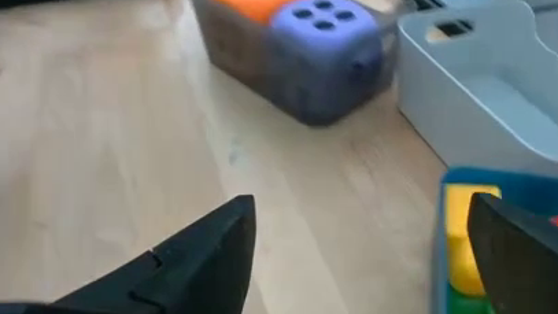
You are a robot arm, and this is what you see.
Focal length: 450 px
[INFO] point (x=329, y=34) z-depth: 348 millimeters.
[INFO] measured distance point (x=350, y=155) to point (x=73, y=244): 214 millimeters.
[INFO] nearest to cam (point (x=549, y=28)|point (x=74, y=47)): Point (x=74, y=47).
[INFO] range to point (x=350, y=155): 367 millimeters.
